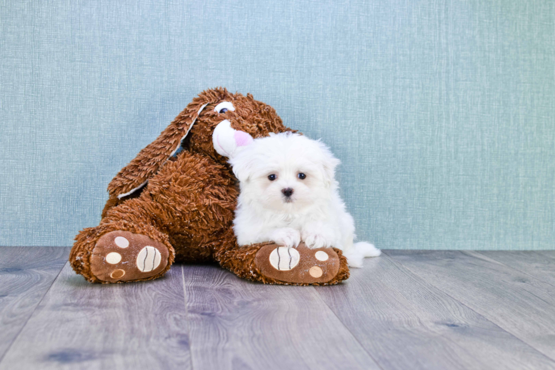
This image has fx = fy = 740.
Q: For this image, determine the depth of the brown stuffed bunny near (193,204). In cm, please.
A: The depth is 101.4cm.
